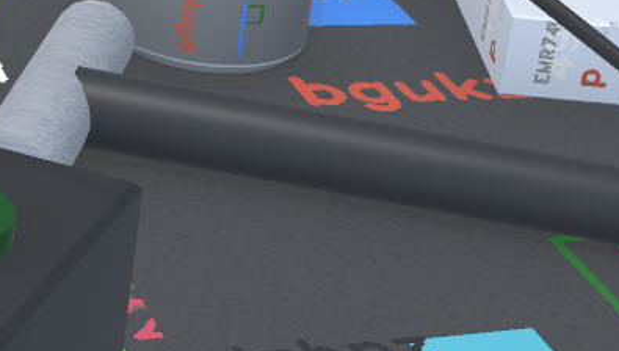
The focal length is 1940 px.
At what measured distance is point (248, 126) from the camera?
0.592 metres

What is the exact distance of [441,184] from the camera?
59.0 cm

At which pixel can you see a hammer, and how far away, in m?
(441,168), 0.589 m

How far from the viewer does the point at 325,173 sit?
0.593m

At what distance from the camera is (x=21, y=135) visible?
1.815ft

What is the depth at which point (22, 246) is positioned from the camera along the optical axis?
0.375 meters
